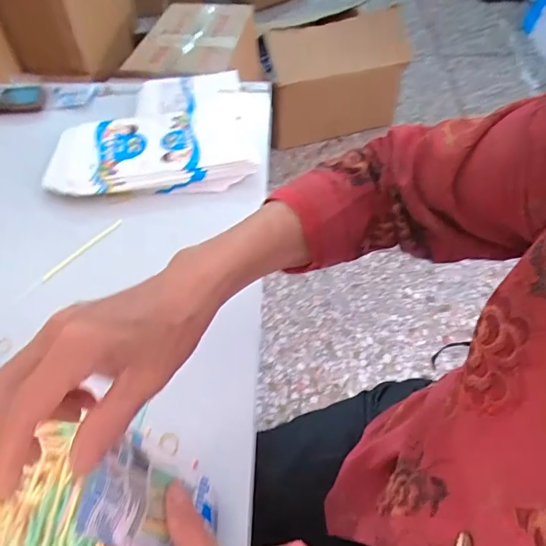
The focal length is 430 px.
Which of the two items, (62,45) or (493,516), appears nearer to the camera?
(493,516)

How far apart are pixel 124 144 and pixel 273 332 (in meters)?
0.728

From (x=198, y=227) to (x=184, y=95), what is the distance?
281 mm

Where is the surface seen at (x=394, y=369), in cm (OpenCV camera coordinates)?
(32.5, 26.0, 115.7)

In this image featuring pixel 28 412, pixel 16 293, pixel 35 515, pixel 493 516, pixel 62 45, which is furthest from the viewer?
pixel 62 45

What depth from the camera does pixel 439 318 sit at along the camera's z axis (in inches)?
49.65

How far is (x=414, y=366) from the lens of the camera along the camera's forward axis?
1.150m

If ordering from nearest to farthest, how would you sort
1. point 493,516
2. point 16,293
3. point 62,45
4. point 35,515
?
point 493,516, point 35,515, point 16,293, point 62,45

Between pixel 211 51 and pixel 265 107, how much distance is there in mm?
582

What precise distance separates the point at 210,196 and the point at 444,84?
200.5cm

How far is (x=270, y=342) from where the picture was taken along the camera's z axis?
3.983 ft

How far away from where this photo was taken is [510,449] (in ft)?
0.846

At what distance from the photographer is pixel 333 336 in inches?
48.14

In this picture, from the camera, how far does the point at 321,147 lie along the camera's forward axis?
5.903 ft

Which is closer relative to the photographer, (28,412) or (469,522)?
(28,412)

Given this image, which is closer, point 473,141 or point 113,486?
point 113,486

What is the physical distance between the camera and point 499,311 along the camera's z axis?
26.0cm

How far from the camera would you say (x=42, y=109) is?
2.458ft

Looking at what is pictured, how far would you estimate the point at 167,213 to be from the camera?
0.603m

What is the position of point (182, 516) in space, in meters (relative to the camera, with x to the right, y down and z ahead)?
(-0.055, 0.148, 0.257)

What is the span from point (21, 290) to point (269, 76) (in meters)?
1.360

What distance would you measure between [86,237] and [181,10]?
48.05 inches

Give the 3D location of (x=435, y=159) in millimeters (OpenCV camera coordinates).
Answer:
(109, -75, 293)
